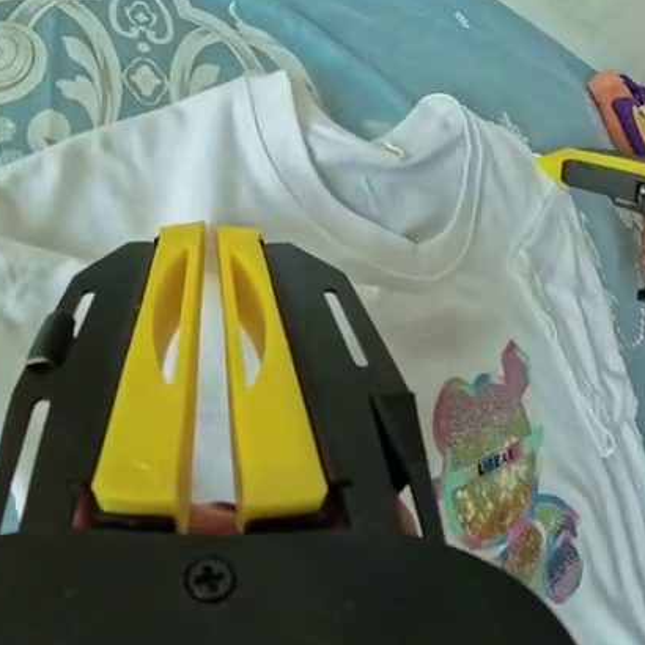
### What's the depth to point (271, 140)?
Approx. 28.8 centimeters.

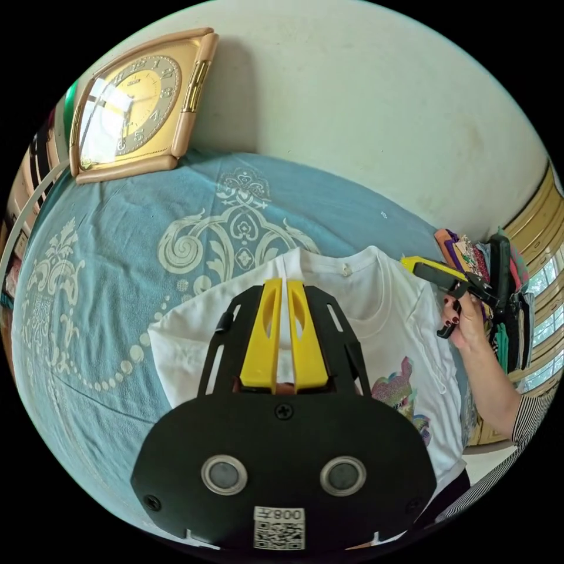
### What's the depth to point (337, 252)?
Approx. 36.0 centimeters.

